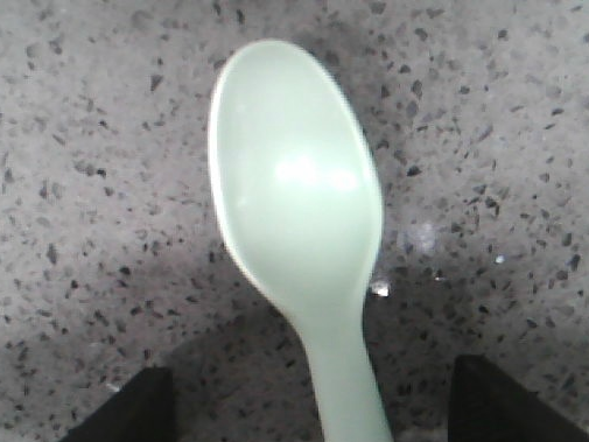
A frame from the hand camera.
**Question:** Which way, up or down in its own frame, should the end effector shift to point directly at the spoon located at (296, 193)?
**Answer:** The gripper should go up.

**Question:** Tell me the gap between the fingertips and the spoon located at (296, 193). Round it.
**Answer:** The spoon located at (296, 193) is 4 centimeters away.

